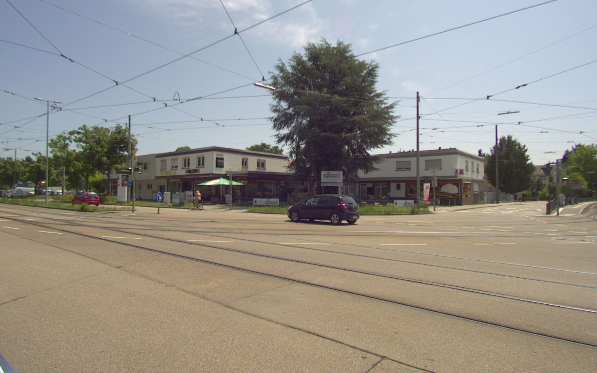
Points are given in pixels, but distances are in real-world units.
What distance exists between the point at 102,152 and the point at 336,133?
32503 mm

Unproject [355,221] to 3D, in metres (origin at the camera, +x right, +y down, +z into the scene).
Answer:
(2.62, 1.55, 16.87)

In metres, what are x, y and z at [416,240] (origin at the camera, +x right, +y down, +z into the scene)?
(3.65, 1.62, 11.46)

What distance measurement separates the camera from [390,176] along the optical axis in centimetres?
5239

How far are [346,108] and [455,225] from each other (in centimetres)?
2167

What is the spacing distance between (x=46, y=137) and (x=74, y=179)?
45.2 meters

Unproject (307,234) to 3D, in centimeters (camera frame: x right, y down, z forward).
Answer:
(30, 169, 1309)

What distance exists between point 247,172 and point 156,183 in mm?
20791

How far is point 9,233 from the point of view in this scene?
39.4ft

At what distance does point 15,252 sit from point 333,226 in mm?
11645

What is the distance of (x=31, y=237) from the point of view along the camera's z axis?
36.4 feet

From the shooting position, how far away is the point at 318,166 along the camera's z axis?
4154cm

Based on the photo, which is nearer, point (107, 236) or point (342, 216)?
point (107, 236)

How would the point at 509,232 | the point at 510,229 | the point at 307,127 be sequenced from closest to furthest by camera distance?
the point at 509,232 → the point at 510,229 → the point at 307,127

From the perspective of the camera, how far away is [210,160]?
44203 mm

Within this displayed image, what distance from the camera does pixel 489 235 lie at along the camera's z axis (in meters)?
13.4

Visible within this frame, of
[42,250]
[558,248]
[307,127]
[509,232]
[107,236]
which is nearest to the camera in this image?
[42,250]

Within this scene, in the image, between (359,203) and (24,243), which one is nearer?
(24,243)

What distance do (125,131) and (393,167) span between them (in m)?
38.1

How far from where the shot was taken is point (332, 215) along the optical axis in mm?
17690

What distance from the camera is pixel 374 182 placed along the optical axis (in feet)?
184

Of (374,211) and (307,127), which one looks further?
(307,127)

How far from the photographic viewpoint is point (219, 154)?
146 ft
